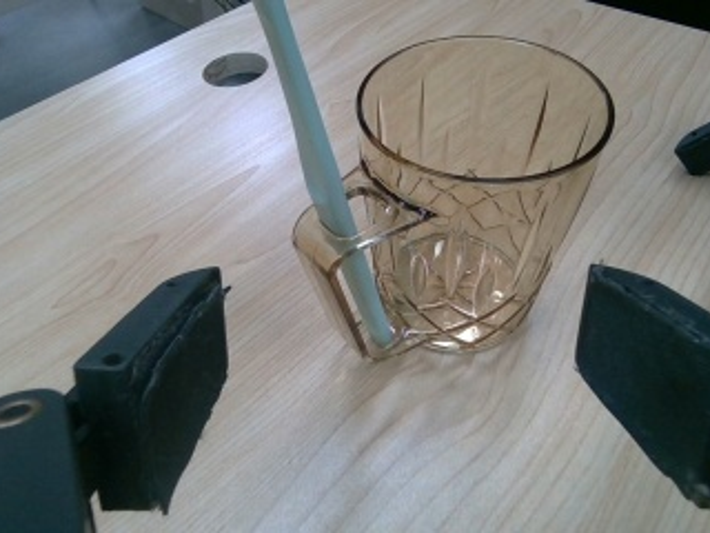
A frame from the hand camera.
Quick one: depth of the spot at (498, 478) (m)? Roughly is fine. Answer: That's 0.17m.
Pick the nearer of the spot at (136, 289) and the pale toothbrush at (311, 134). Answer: Should be the pale toothbrush at (311, 134).
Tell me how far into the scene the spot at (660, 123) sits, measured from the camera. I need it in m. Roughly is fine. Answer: 0.29m or so.
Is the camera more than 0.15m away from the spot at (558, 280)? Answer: yes
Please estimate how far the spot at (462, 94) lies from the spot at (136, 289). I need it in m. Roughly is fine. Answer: Around 0.18m, point to point.
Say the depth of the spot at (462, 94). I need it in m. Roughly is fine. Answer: The camera is 0.19m from the spot at (462, 94).
